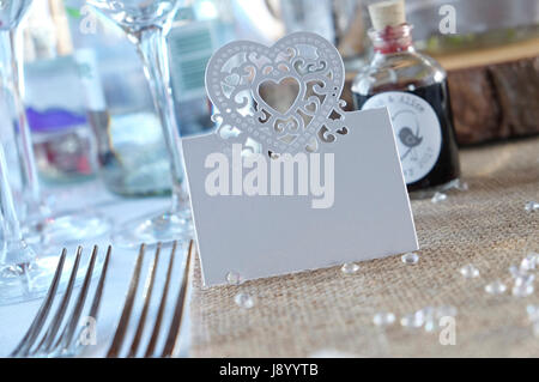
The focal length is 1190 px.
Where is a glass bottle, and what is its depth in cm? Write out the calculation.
Location: (411, 107)
Opposite edges: (381, 29), (443, 188)
Apparent span = sqrt((443 - 381)^2 + (188 - 29)^2) = 171 px
True span: about 8.1 cm
Distance from the camera = focal length * true span / apparent span = 1190 * 8.1 / 171 = 56.4 cm
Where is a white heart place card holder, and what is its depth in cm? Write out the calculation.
Location: (291, 167)
Opposite edges: (250, 42), (325, 265)
Apparent span = sqrt((325 - 250)^2 + (265 - 42)^2) = 235 px
True span: about 9.5 cm
Distance from the camera = focal length * true span / apparent span = 1190 * 9.5 / 235 = 48.1 cm
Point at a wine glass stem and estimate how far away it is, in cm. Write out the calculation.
Location: (163, 101)
Opposite edges: (149, 29), (180, 206)
Apparent span = sqrt((180 - 149)^2 + (206 - 29)^2) = 180 px
True span: about 8.7 cm
Distance from the camera = focal length * true span / apparent span = 1190 * 8.7 / 180 = 57.5 cm
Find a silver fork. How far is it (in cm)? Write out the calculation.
Location: (146, 305)
Opposite edges: (134, 356), (175, 242)
Apparent span = sqrt((175 - 134)^2 + (356 - 242)^2) = 121 px
True span: about 4.3 cm
Distance from the camera = focal length * true span / apparent span = 1190 * 4.3 / 121 = 42.3 cm
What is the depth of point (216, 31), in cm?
69.8
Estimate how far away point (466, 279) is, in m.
0.445
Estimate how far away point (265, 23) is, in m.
0.770
